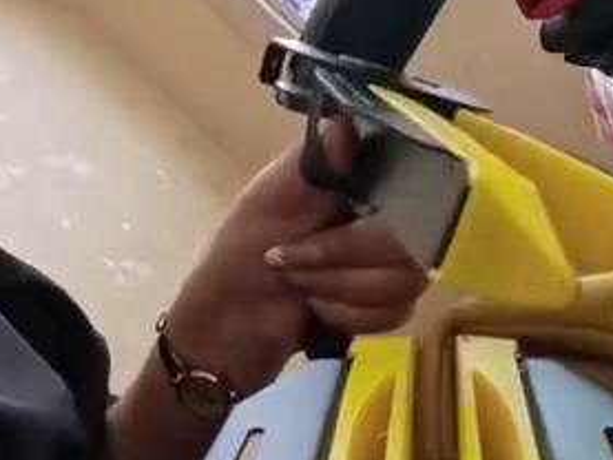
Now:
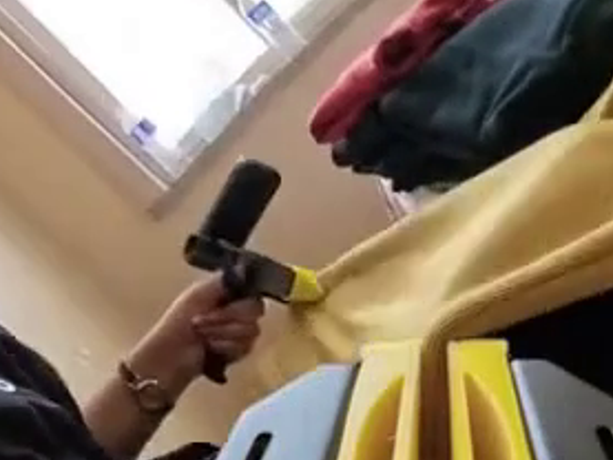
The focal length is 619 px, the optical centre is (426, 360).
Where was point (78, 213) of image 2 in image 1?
[219, 86]
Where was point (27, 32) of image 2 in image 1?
out of view
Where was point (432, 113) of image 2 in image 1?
out of view
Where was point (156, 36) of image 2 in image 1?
out of view
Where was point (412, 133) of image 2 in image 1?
out of view
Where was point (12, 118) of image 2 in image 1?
out of view
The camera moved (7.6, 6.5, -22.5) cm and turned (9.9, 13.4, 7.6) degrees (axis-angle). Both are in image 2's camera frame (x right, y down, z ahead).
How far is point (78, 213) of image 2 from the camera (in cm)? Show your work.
Same point in image 1: (219, 86)
Lens distortion: too large to triangulate
Depth ~ 141.1 cm
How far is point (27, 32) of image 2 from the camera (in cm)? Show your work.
Same point in image 1: out of view, so can't triangulate
Depth ~ 128.6 cm
